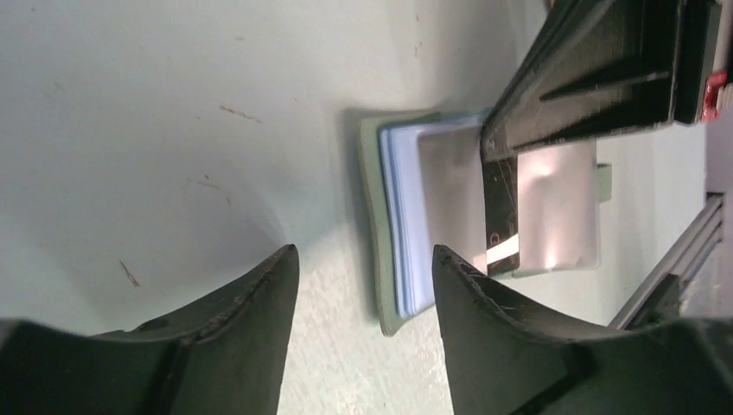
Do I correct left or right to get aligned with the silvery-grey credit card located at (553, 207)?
The answer is right.
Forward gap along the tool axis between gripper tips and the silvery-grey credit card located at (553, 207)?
The silvery-grey credit card located at (553, 207): 51 millimetres.
